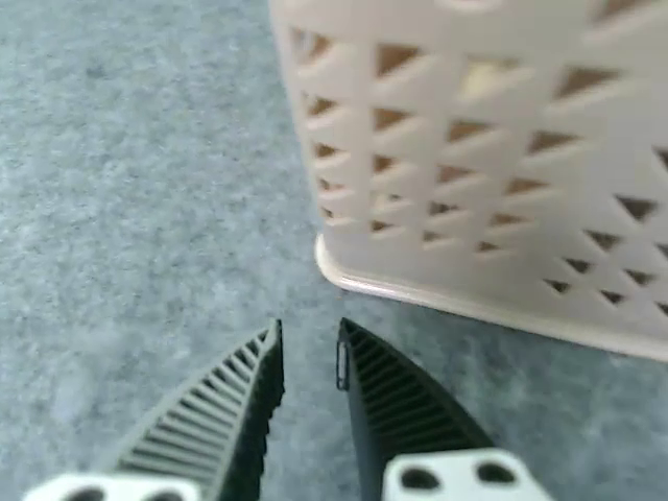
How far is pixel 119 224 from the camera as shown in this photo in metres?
0.193

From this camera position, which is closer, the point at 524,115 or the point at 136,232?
the point at 524,115

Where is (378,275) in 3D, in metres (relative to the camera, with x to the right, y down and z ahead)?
(0.016, 0.008, 0.166)

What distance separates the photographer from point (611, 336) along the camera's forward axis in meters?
0.153

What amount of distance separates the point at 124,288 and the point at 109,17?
0.160 m

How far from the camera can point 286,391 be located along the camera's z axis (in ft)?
0.520

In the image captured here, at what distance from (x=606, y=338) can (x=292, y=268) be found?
0.109 meters

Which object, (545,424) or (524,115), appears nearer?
(524,115)

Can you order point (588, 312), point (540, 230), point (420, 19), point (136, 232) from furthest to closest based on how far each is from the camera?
point (136, 232), point (588, 312), point (540, 230), point (420, 19)

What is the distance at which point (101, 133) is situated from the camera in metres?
0.216

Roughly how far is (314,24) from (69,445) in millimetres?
154

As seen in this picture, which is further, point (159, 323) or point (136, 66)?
point (136, 66)

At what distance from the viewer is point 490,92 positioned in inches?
3.29

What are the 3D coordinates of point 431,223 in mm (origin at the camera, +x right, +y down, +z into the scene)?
(27, -8, 126)

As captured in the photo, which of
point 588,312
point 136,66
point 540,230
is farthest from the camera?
point 136,66

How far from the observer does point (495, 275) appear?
0.141 m

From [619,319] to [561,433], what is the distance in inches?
1.55

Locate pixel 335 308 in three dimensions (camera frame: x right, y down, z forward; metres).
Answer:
(0.001, 0.020, 0.169)

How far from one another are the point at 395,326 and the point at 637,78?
0.357ft

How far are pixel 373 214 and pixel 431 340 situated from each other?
0.055 metres

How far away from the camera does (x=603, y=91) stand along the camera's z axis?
76 mm

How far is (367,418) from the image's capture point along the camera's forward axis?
0.089 meters

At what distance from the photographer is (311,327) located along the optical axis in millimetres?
167
